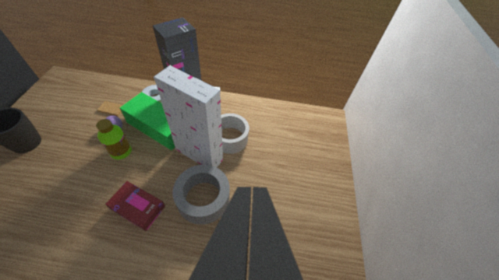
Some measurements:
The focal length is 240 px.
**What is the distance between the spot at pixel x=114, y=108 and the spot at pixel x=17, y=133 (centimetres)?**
20.4

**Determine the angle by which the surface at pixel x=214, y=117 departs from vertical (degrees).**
0

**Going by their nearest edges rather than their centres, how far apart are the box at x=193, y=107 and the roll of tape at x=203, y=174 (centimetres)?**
1.0

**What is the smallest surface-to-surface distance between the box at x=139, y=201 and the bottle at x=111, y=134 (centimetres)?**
8.1

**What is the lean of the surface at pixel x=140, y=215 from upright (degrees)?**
90

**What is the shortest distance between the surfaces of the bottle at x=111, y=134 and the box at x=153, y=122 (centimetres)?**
4.5

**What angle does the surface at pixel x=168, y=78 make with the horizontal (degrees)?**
0

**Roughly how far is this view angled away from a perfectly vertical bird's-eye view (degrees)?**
37

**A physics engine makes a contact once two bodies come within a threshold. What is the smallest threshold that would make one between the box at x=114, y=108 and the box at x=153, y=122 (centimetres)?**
3.5

